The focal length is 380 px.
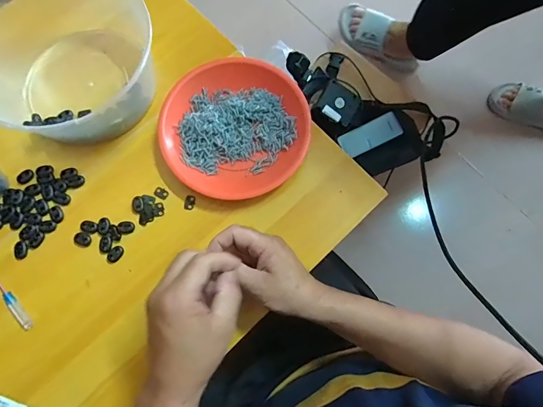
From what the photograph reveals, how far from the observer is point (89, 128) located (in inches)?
19.12

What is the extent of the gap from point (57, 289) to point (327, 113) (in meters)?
0.56

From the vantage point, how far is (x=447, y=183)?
114.1 cm

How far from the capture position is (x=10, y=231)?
0.50 m

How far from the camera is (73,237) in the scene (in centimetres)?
49.0

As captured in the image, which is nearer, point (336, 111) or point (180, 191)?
point (180, 191)

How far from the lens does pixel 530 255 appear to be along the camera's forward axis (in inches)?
41.93

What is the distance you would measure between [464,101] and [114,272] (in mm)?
1036

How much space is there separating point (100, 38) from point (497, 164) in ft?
3.44

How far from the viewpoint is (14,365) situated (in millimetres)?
461

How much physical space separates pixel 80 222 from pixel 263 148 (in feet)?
0.83

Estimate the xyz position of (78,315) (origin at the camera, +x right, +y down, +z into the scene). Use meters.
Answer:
(-0.237, 0.138, 0.474)

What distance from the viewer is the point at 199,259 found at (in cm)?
35.0

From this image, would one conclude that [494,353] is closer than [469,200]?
Yes

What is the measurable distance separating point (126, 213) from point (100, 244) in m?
0.05

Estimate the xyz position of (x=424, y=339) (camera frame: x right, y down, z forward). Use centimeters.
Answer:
(16.0, 14.3, 39.0)

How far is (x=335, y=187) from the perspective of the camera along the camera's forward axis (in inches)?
19.89

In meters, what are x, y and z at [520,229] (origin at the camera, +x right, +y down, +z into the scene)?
(0.713, 0.074, 1.055)

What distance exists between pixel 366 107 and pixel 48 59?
1.897ft

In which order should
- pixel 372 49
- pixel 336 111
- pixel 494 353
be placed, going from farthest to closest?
pixel 372 49 > pixel 336 111 > pixel 494 353

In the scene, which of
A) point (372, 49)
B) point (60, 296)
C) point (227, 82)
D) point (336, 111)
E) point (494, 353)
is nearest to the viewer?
point (494, 353)

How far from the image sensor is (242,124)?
0.51 metres

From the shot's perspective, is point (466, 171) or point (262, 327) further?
point (466, 171)
